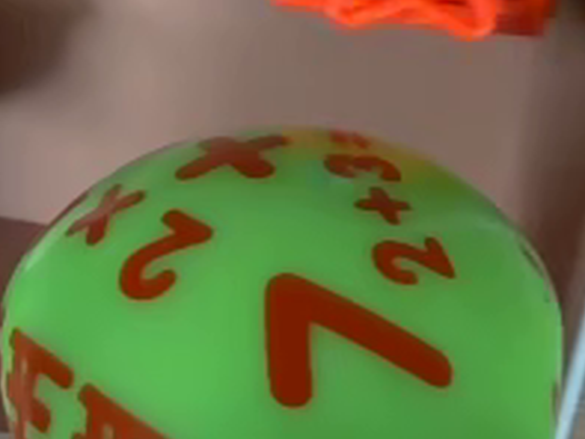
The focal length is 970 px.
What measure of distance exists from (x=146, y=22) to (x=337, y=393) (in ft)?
0.552

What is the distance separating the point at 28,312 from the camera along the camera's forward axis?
0.083 metres

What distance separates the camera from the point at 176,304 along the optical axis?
0.076 m

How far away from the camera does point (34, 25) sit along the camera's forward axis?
228 mm

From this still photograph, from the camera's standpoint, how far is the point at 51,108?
0.237 metres

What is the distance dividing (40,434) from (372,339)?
27 mm

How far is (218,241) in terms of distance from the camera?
0.079 m

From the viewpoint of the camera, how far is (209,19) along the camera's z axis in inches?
8.77

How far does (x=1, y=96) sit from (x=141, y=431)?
0.183m

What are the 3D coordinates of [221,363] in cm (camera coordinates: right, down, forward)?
(-0.5, 1.0, 7.2)

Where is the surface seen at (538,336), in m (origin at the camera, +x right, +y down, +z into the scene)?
(0.021, 0.010, 0.084)

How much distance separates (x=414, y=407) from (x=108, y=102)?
176mm

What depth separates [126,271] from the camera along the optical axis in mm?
79

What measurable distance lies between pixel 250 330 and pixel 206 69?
162 mm

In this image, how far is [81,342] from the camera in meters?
0.077

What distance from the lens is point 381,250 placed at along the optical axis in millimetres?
80

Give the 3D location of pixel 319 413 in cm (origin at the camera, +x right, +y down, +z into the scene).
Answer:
(0.2, 1.4, 7.1)

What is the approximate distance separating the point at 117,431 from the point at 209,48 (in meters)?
0.164
